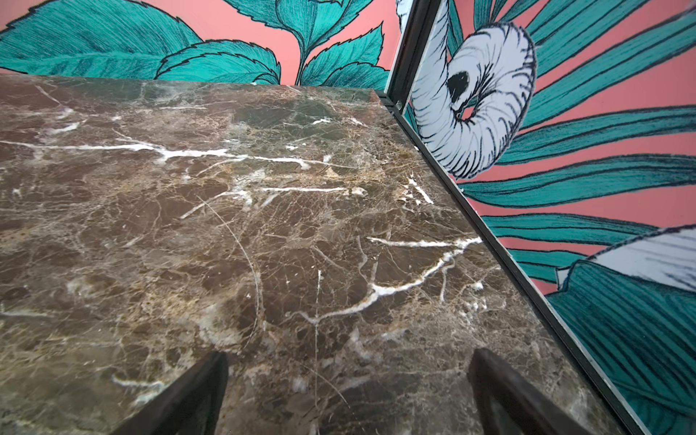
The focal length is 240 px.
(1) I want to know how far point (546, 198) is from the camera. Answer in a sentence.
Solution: The z-distance from the camera to point (546, 198) is 10.4 inches.
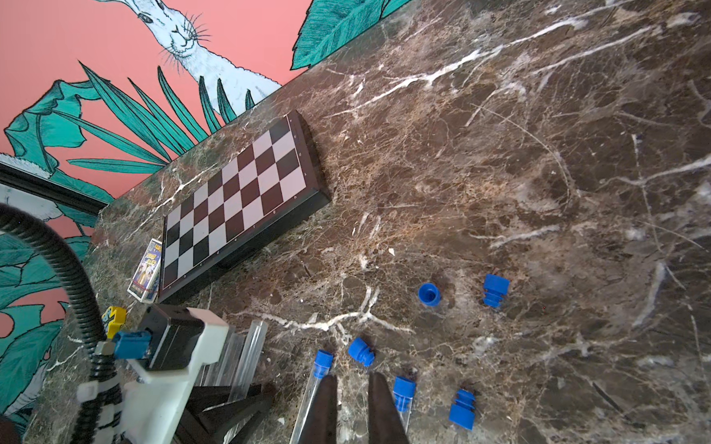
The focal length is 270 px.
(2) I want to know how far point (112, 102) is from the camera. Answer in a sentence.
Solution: The z-distance from the camera to point (112, 102) is 19.3 inches.
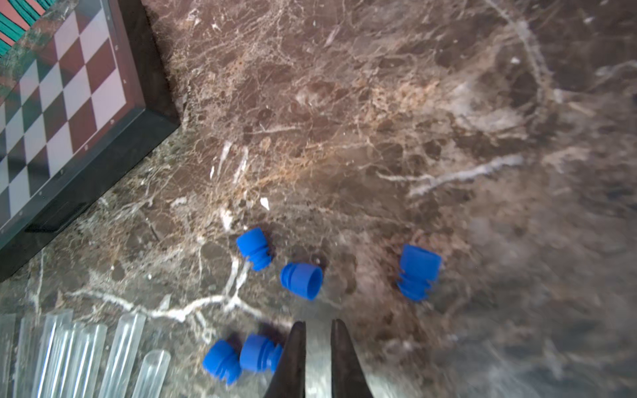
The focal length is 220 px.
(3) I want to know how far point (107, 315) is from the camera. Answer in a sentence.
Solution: The z-distance from the camera to point (107, 315) is 7.1 inches.
